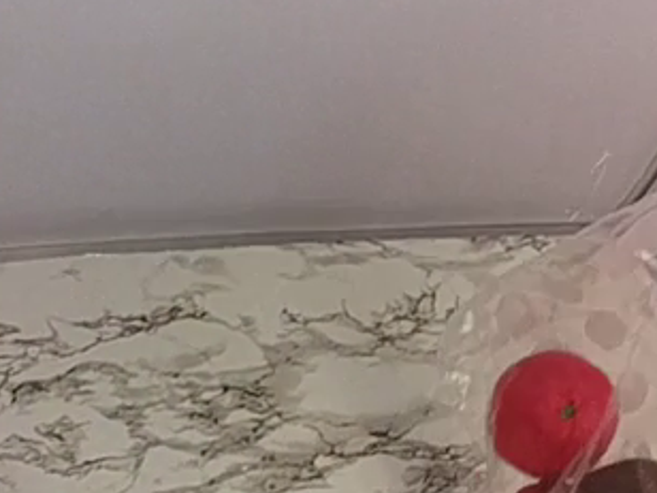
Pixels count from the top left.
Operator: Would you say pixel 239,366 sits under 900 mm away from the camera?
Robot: Yes.
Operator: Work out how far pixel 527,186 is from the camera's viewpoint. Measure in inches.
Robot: 28.9 in.
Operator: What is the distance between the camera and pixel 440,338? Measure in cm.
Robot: 59.3 cm.
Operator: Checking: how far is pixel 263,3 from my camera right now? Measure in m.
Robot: 0.475 m.
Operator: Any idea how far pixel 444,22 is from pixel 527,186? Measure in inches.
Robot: 9.9 in.
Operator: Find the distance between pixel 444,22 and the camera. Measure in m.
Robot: 0.542 m.
